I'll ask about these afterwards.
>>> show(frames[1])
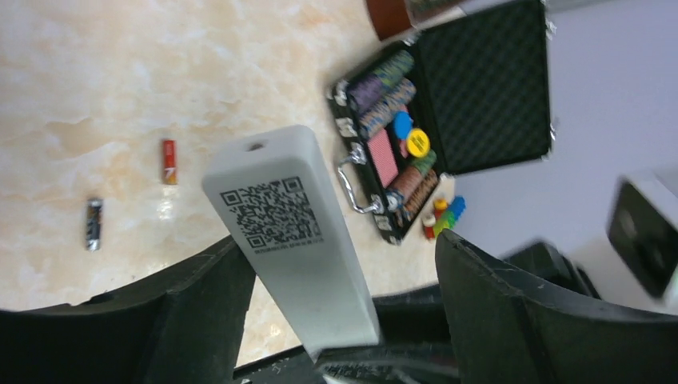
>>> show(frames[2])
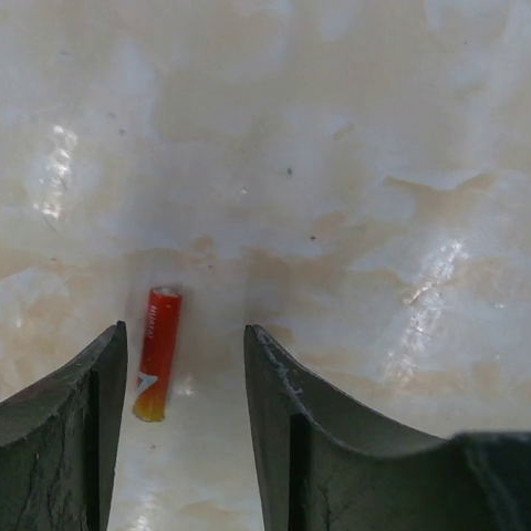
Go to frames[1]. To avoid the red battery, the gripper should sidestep right.
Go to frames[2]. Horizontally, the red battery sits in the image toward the left.
